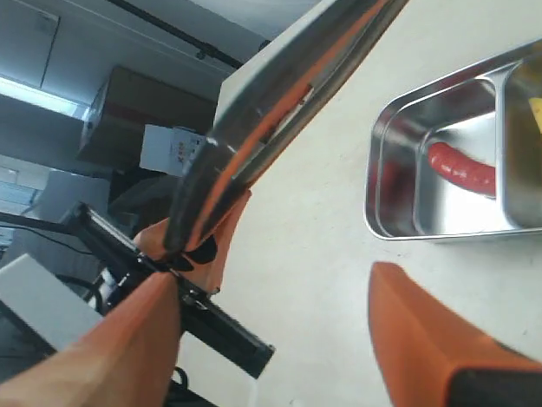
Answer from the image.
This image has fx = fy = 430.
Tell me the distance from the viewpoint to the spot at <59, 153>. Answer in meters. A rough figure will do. 2.81 meters, roughly.
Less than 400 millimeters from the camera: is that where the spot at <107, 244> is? Yes.
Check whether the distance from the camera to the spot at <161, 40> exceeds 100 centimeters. Yes.
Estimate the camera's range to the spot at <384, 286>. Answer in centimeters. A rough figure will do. The spot at <384, 286> sits about 11 centimeters away.
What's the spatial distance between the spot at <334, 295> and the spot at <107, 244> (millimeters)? About 318 millimeters, straight-line.
